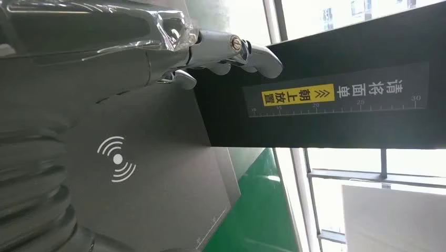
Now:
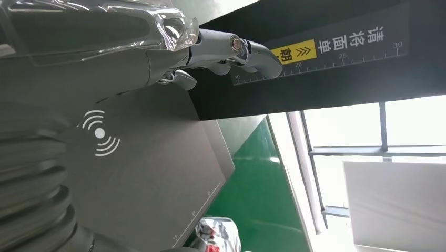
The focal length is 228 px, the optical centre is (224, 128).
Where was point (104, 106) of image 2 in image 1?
[124, 133]
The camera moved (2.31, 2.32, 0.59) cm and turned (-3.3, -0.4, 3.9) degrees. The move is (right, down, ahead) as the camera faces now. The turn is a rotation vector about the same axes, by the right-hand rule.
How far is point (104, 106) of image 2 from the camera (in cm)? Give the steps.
In image 1: (124, 133)
Lens distortion: small
Without the rotation = (124, 133) rotated by (3.3, 0.4, -3.9) degrees = (126, 127)
Shift in x = 126 - 104 = 22 px
Pixels from centre = 126 - 224 = -98 px
Depth = (focal length * move right - pixels from centre * move ahead) / shift = (228 * 2.31 - (-98) * 0.59) / 22 = (526.68 - (-57.82)) / 22 = 584.5 / 22 = 26.6 cm
